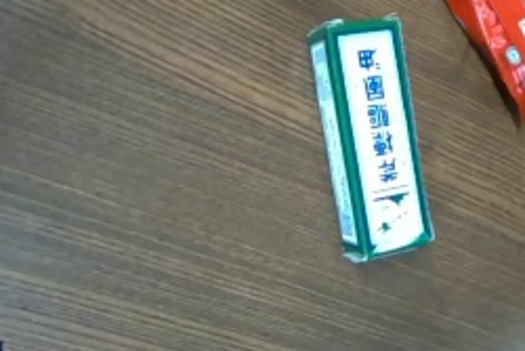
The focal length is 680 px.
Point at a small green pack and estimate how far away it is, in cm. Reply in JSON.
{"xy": [358, 51], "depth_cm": 27.1}
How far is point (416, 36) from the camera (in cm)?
31.1
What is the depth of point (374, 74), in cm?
27.3
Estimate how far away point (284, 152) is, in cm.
28.9
